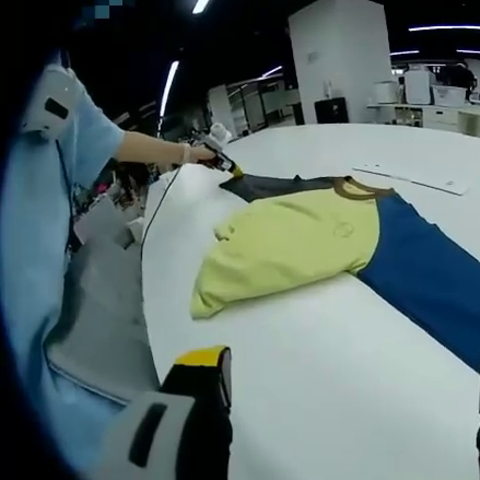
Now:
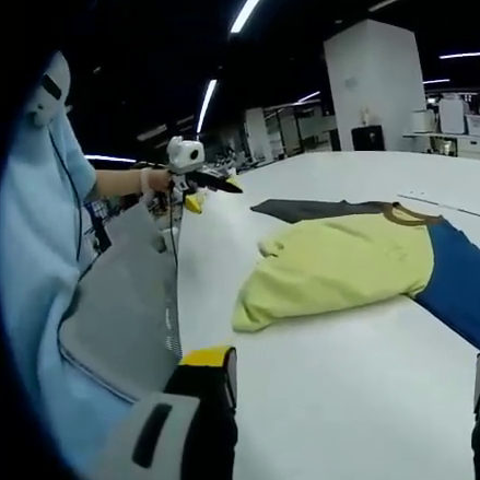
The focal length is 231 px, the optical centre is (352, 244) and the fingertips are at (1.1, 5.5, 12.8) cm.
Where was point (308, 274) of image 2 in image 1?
[256, 257]
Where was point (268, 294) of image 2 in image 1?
[219, 280]
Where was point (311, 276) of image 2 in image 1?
[258, 258]
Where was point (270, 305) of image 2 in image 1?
[220, 290]
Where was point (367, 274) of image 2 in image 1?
[312, 254]
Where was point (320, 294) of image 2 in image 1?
[266, 277]
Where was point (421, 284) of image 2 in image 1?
[363, 261]
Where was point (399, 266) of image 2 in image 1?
[344, 243]
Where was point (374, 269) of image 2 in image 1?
[319, 247]
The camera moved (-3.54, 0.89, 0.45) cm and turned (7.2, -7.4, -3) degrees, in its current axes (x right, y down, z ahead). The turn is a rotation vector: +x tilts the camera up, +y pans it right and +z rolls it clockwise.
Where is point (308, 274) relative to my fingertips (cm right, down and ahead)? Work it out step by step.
In image 1: (256, 257)
Lens distortion: too large to triangulate
Estimated depth ≈ 27.4 cm
Right of the camera = (x - centre x) × depth / focal length = (308 - 352) × 27.4 / 231 = -5.2 cm
Down from the camera = (y - centre y) × depth / focal length = (274 - 244) × 27.4 / 231 = 3.6 cm
Offset = (right, down, depth) - fingertips = (-5.2, 3.6, 27.4) - (1.1, 5.5, 12.8) = (-6.3, -1.9, 14.6) cm
Would the fingertips close on that exact spot? no
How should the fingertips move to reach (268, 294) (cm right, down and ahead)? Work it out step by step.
In image 1: (219, 280)
Lens distortion: too large to triangulate
Estimated depth ≈ 26.1 cm
Right of the camera ≈ -10.0 cm
Down from the camera ≈ 6.0 cm
Offset = (right, down, depth) - fingertips = (-10.0, 6.0, 26.1) - (1.1, 5.5, 12.8) = (-11.1, 0.5, 13.3) cm
Would the fingertips close on that exact spot? no
